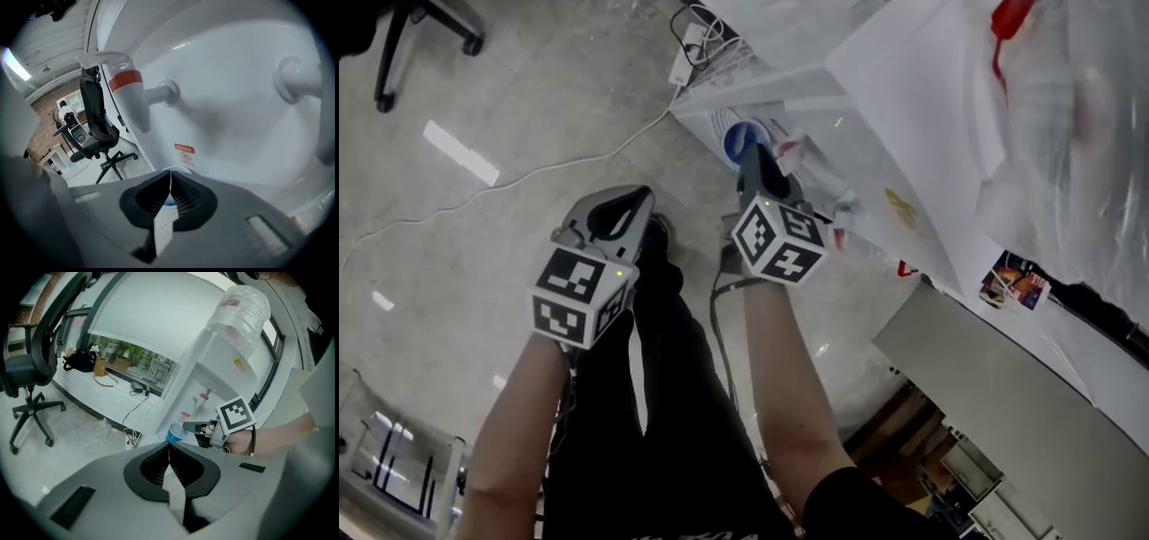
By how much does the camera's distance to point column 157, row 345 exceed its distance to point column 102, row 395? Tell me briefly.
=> Estimated 154mm.
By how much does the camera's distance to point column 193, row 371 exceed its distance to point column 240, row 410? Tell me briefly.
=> Estimated 97mm.
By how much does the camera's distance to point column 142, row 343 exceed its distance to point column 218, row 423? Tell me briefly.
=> Estimated 523mm.
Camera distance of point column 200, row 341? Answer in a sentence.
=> It's 162mm away.
